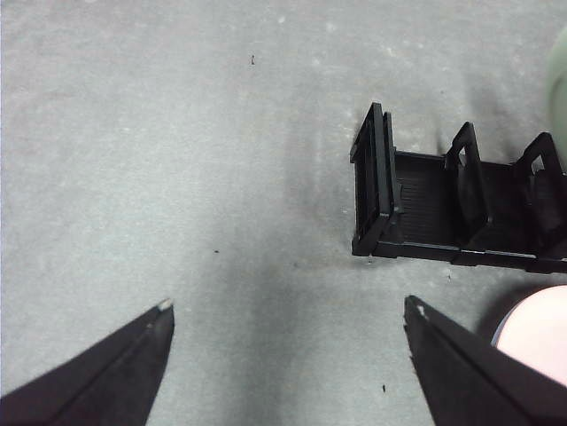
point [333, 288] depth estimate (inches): 14.2
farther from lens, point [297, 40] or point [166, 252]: point [297, 40]
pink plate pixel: [535, 332]
